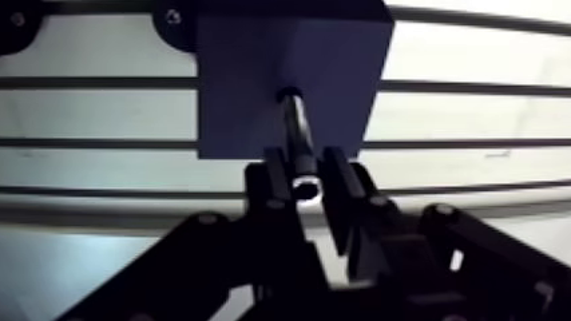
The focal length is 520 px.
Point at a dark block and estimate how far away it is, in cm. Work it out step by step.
Position in the image: (294, 22)
Edge pixels: (197, 50), (387, 50)
Size in pixels = 387 − 197 = 190 px
True size ≈ 7.3 cm
Depth = focal length × true size / size in pixels = 520 × 7.3 / 190 = 20.0 cm
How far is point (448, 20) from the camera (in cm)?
26.4
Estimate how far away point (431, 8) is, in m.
0.256
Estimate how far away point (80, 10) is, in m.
0.261
